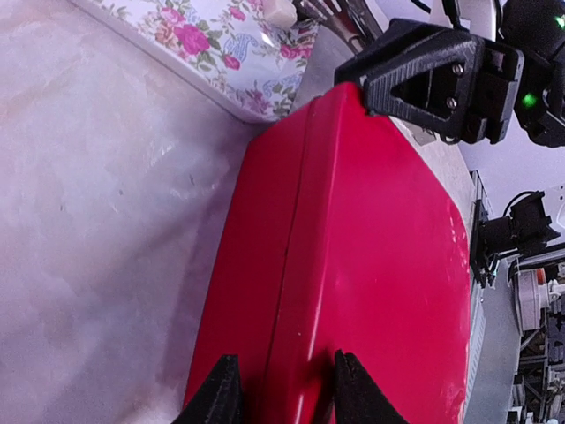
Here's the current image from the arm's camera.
1. how far left or right do the fingers have to go to be in line with the floral tray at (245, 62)
Answer in centimetres. Format: JSON Use signs: + is left.
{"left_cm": 2.6}
2. how far forward must the claw go to be level with the floral tray
Answer in centimetres. Format: JSON
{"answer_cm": 15.7}
3. Looking at the wrist feed, should the fingers be moved up or down to point at the floral tray? Format: JSON
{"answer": "up"}
